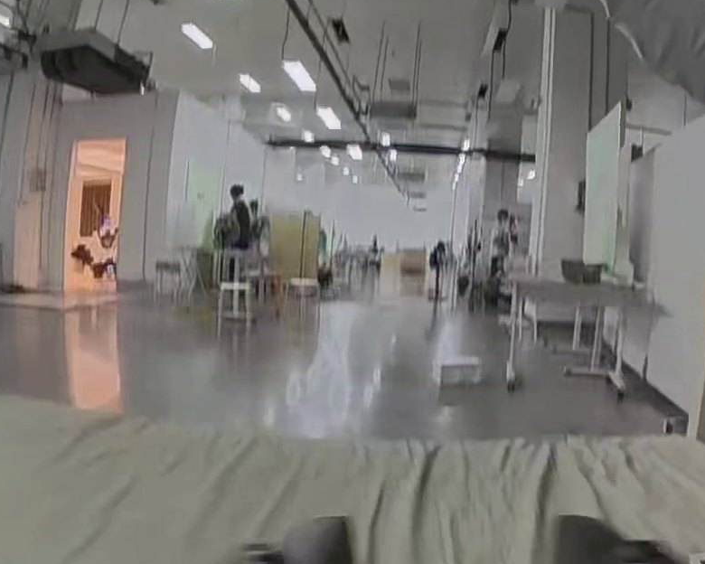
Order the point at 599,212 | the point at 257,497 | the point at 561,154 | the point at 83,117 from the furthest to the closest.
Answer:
1. the point at 83,117
2. the point at 561,154
3. the point at 599,212
4. the point at 257,497

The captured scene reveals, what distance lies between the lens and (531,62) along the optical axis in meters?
6.676

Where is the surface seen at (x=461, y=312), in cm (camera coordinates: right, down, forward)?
(138.3, 38.6, 643.5)

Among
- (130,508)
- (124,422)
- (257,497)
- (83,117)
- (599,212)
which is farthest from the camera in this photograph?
(83,117)

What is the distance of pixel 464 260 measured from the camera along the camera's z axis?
7.068 metres

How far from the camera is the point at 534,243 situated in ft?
19.301

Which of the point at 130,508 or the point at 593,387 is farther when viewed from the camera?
the point at 593,387

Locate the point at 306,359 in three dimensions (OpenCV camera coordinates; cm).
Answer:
(-36.7, 60.0, 401.3)

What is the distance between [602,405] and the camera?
2830mm

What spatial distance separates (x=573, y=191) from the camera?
18.212 ft

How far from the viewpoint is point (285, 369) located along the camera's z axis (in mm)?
3701

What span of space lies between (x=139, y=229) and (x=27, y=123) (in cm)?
246.0

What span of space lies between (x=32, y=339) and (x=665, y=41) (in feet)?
16.274

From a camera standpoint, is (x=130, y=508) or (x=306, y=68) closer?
(x=130, y=508)

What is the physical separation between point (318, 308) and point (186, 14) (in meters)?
5.052

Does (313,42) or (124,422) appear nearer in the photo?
(124,422)

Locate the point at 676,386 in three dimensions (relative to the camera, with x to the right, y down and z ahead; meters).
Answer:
(1.910, 0.622, 2.586)

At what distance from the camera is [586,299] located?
10.423ft

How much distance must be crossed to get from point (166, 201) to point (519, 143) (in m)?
5.183

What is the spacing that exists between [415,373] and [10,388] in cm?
278.8

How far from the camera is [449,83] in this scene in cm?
770.6

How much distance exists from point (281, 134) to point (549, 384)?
6123mm

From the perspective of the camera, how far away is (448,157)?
7.294 m
